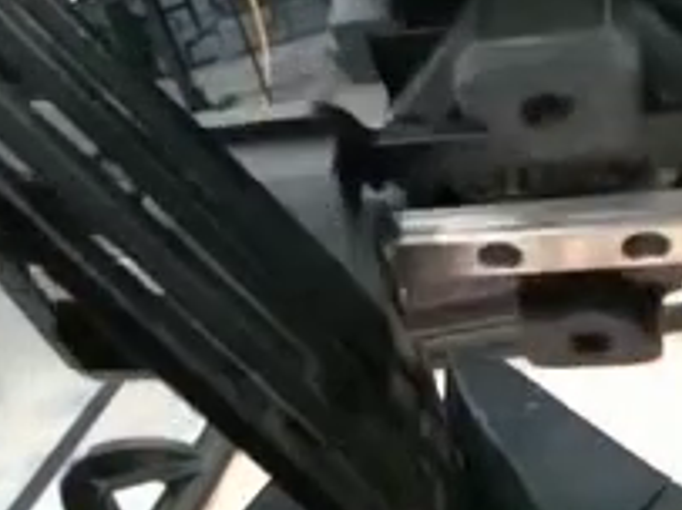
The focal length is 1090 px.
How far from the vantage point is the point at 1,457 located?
2752 mm

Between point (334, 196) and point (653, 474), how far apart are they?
2.77 inches

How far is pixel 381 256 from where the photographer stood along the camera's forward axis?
150 millimetres

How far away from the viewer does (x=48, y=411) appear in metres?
2.92

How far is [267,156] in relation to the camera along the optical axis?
0.15 metres

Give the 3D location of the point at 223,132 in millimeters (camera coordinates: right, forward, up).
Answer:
(-17, 153, 17)

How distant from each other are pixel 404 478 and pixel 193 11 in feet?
14.28

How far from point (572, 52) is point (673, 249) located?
0.03 metres

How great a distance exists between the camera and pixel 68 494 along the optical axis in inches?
27.55

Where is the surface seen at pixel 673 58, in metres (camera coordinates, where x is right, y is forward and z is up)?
(0.044, 0.143, 0.026)

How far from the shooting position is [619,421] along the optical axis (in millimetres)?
608

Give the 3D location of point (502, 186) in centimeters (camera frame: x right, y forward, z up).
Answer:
(2.3, 15.3, 1.0)

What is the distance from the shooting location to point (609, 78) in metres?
0.14

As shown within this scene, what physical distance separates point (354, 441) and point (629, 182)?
8.4cm

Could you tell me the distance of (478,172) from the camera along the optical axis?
152mm

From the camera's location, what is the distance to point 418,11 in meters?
0.15
